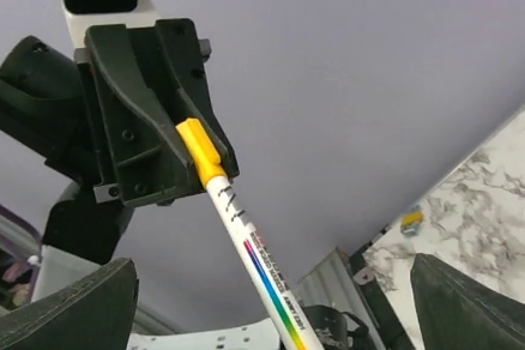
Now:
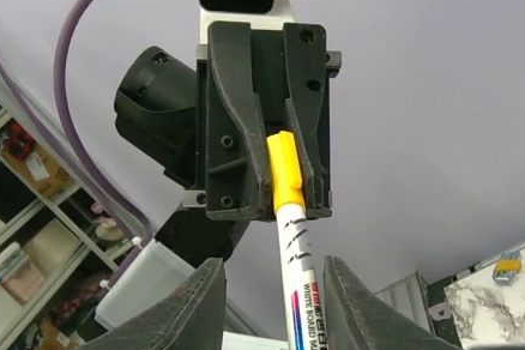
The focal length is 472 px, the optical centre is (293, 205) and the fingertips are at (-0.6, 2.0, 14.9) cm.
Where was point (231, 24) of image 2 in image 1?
[108, 27]
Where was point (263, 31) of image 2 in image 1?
[136, 30]
